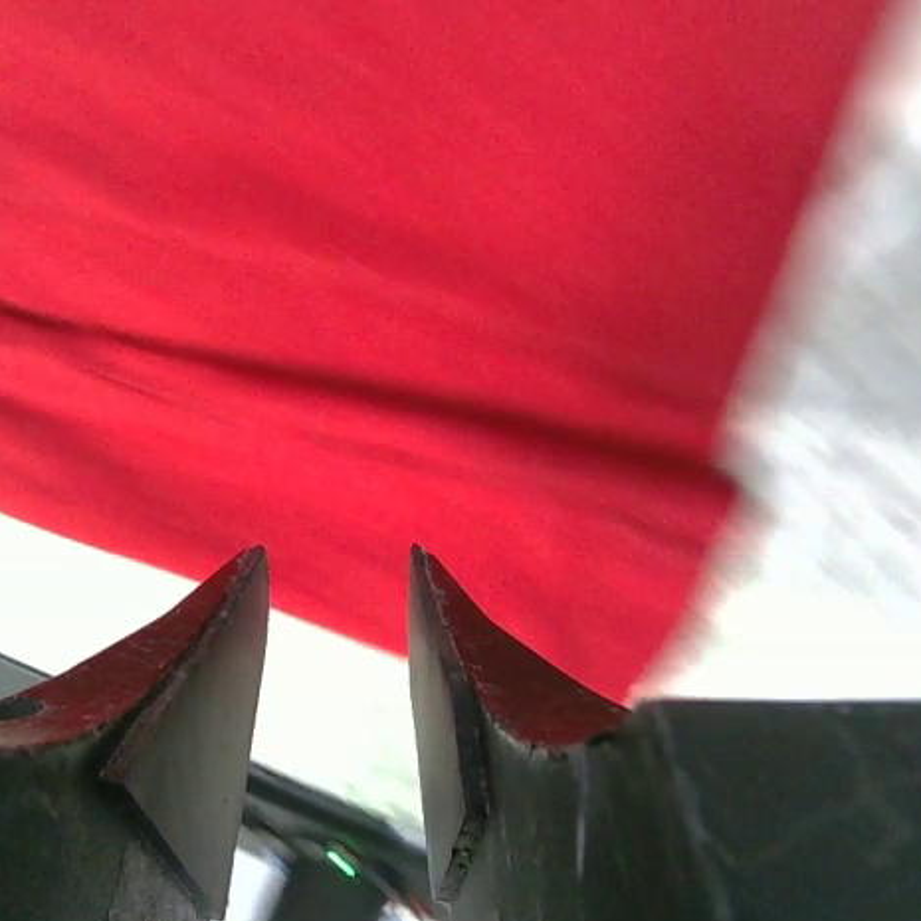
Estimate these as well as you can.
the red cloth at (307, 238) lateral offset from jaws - 0.7 centimeters left
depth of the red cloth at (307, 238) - 17.5 centimeters
